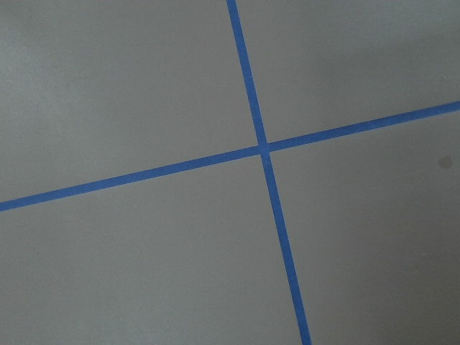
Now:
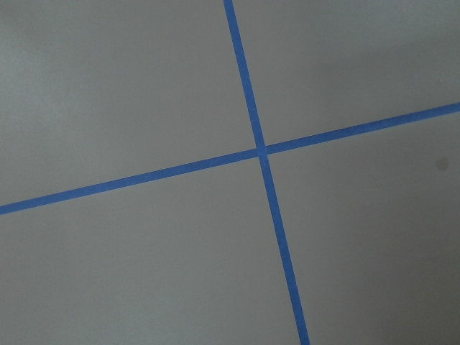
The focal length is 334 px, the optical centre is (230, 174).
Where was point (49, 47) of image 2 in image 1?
[50, 42]
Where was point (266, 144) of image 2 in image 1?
[268, 141]
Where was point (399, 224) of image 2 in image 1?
[402, 223]
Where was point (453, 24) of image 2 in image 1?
[458, 21]
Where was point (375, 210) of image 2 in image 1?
[378, 209]
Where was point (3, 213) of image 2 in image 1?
[3, 210]
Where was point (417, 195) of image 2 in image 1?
[420, 194]
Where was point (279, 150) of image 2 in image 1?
[281, 147]
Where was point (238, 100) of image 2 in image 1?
[241, 97]
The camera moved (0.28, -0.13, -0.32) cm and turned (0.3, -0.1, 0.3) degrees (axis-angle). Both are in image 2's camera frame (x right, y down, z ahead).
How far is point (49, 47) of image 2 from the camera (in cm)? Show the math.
In image 1: (50, 42)
Lens distortion: small
With the camera's turn undone = (50, 42) rotated by (-0.3, 0.1, -0.3) degrees = (50, 45)
Disparity in y = 45 - 47 = -2 px, too small to triangulate
Depth: about 39.8 cm
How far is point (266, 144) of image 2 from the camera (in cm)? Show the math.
In image 1: (268, 141)
Lens distortion: small
With the camera's turn undone = (268, 141) rotated by (-0.3, 0.1, -0.3) degrees = (268, 143)
Disparity in x = 268 - 266 = 2 px, too small to triangulate
Depth: about 37.9 cm
